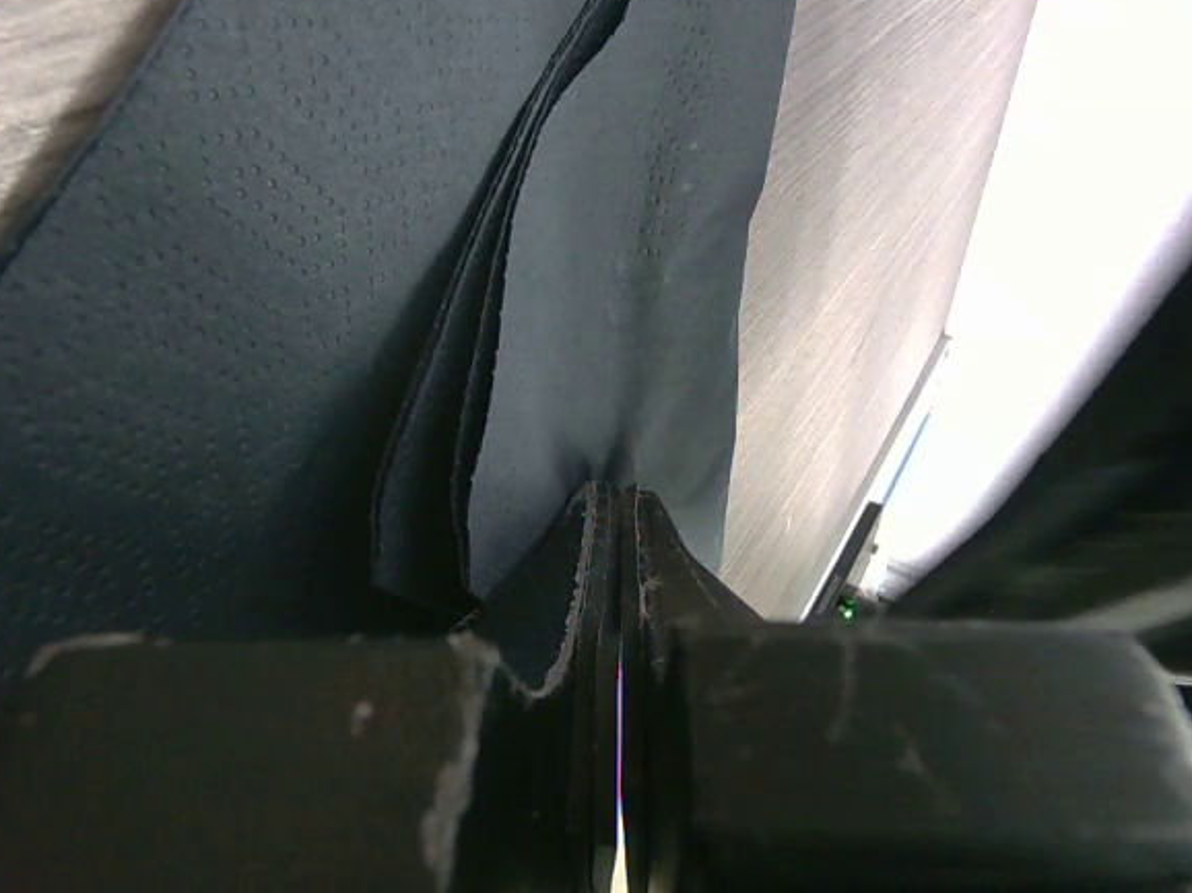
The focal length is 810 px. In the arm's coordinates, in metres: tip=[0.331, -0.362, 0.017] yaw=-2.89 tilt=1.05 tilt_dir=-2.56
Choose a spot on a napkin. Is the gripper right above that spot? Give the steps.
Napkin: at (590, 213)
Spot straight below the gripper: (583, 489)
Offset right in the picture ≈ -0.001 m
Offset up in the picture ≈ 0.055 m
Picture right, in the arm's axes = (cos(yaw), sin(yaw)) = (cos(-2.89), sin(-2.89)) = (-0.969, -0.249)
Picture up, in the arm's axes = (-sin(yaw), cos(yaw)) = (0.249, -0.969)
Move = offset right × picture right + offset up × picture up = -0.001 × (-0.969, -0.249) + 0.055 × (0.249, -0.969) = (0.015, -0.053) m
Target = tip + move = (0.331, -0.362) + (0.015, -0.053) = (0.346, -0.415) m
Distance to move = √(0.015² + (-0.053)²) = 0.055 m
Lined up (within 0.02 m)? 0.055 ≥ 0.02, so no
